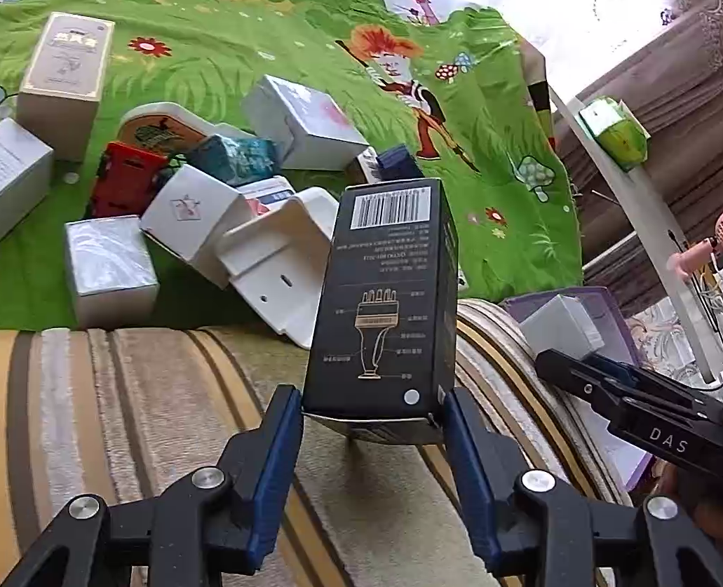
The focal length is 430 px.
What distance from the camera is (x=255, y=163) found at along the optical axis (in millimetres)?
246

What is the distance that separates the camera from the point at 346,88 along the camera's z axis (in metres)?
0.441

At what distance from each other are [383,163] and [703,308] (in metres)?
0.763

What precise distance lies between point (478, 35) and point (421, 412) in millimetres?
656

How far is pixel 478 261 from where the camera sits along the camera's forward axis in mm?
406

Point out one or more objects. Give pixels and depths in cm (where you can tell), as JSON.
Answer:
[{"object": "tall black box", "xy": [386, 304], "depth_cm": 11.9}, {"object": "striped towel", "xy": [28, 430], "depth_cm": 9.5}, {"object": "purple bin", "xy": [526, 304]}, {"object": "white plastic bracket", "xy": [284, 266], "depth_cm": 21.6}, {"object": "silver box", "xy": [112, 269], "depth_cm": 17.2}]

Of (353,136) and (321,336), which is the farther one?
(353,136)

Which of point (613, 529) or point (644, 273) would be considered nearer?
point (613, 529)

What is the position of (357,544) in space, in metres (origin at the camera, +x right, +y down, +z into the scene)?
(-0.002, 0.078, 0.118)

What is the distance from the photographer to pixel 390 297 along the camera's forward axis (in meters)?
0.120

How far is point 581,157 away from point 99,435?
1315 millimetres

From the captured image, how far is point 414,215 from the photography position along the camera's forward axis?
5.15 inches

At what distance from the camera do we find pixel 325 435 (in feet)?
0.477

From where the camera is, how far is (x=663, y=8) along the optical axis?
2.424 feet

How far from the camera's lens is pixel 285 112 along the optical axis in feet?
0.897

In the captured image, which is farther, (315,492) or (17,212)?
(17,212)

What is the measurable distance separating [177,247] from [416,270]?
117mm

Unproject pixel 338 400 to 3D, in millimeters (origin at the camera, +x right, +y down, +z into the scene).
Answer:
(-6, 28, 111)
